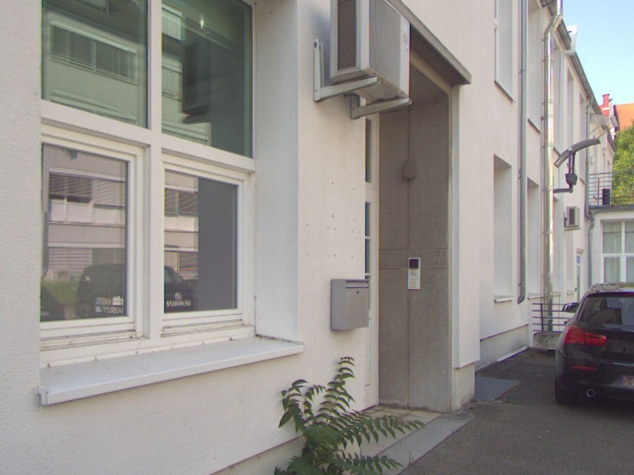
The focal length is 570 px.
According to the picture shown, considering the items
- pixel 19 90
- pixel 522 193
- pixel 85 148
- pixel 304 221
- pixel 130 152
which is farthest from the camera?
pixel 522 193

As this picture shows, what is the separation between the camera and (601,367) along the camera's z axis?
628 cm

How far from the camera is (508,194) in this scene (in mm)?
11412

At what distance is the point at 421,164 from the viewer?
6378 millimetres

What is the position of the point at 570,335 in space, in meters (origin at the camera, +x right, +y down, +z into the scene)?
(2.78, 1.05, 6.57)

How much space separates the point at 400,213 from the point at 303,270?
10.3 ft

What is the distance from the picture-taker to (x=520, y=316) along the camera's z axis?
1215cm

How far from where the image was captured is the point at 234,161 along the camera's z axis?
3.54m

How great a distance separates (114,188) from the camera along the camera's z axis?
2686 millimetres

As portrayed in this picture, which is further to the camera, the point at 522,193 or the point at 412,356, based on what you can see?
the point at 522,193

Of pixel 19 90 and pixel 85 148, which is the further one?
pixel 85 148

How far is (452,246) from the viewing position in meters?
6.36

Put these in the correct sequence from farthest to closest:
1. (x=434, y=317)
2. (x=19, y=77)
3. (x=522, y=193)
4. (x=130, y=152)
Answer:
(x=522, y=193) > (x=434, y=317) > (x=130, y=152) > (x=19, y=77)

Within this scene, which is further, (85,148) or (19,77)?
(85,148)

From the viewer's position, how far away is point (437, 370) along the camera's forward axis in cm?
621

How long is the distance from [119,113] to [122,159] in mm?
215

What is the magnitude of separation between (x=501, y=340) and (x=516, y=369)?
1772mm

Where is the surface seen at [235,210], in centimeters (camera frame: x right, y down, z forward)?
(-52, -16, 361)

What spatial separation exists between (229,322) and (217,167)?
0.93 meters

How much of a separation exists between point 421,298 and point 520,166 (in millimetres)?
6999

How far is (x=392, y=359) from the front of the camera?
6476mm

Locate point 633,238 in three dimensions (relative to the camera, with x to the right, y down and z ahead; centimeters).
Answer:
(1093, 6, 2108)

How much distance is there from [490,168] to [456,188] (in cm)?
526
